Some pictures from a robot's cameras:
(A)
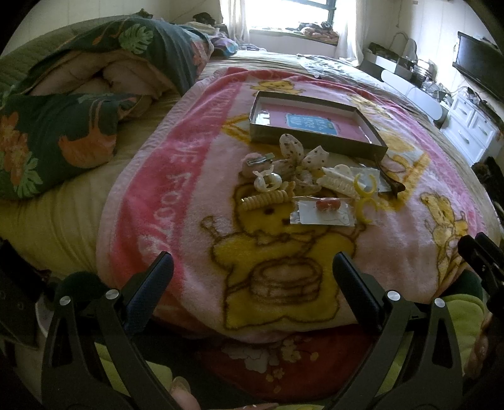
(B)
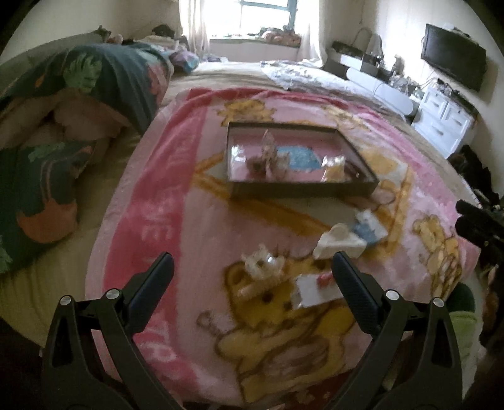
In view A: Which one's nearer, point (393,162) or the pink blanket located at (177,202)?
When point (393,162) and the pink blanket located at (177,202) are compared by distance to the camera, the closer is the pink blanket located at (177,202).
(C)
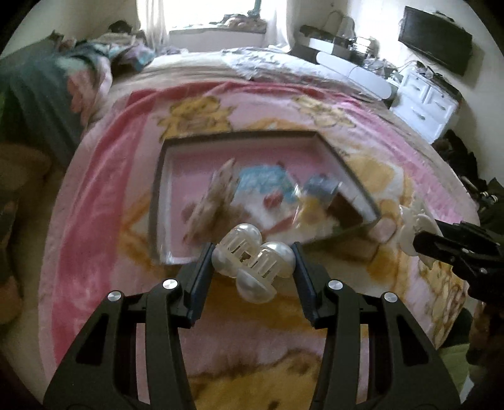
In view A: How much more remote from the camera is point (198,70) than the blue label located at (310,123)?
Point (198,70) sits deeper in the scene than the blue label located at (310,123), by 90 mm.
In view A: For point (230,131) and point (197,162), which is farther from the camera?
Of point (230,131) and point (197,162), the one with the larger depth is point (230,131).
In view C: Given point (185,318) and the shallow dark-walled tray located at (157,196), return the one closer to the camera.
Of point (185,318) and the shallow dark-walled tray located at (157,196), nearest the camera position is point (185,318).
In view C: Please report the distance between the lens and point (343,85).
The camera's distance to point (343,85) comes out to 791 mm.
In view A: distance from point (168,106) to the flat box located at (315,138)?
The 3D distance between point (168,106) and the flat box located at (315,138) comes to 467 mm.
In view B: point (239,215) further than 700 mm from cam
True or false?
false
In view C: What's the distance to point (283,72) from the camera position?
Point (283,72) lies at roughly 736 mm from the camera.
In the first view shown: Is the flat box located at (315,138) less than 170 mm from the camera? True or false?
false
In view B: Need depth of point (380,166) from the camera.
The distance from the camera to point (380,166) is 440 mm.
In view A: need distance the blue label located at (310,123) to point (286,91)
The distance of the blue label located at (310,123) from point (286,91) is about 252 mm.
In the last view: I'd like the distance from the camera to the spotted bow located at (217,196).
The distance between the lens and the spotted bow located at (217,196) is 205 mm.
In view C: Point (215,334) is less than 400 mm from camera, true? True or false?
true
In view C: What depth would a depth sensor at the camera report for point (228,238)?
The camera sees point (228,238) at a depth of 106 mm.
